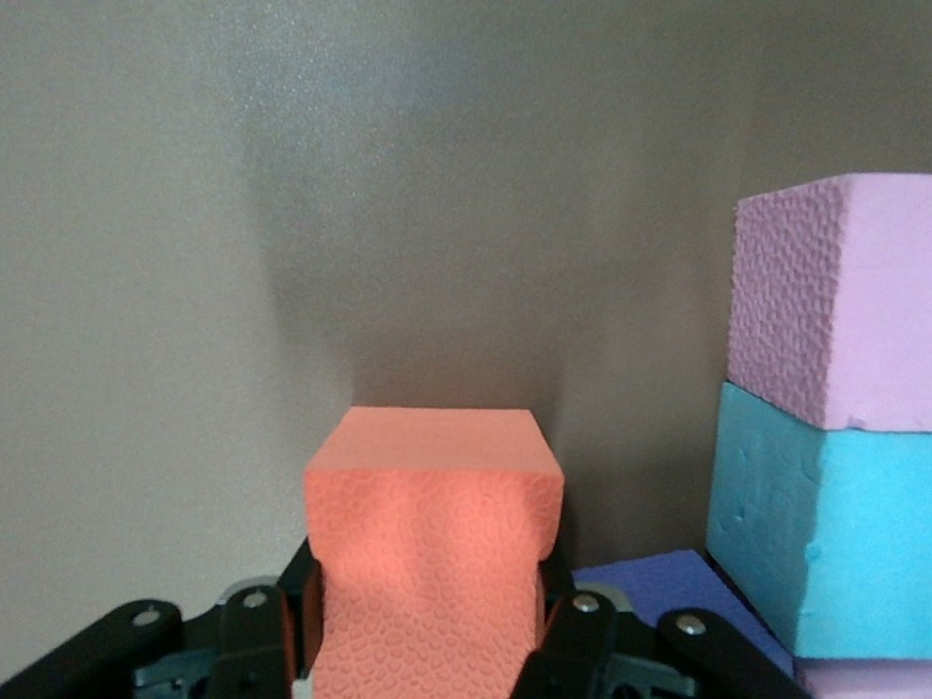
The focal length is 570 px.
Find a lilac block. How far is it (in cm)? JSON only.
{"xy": [830, 338], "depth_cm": 13.1}
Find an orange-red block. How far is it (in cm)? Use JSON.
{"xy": [434, 503], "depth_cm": 12.9}
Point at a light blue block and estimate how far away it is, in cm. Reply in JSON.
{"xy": [820, 516], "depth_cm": 13.7}
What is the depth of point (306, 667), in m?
0.12
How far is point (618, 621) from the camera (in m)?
0.11
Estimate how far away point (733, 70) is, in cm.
17.2
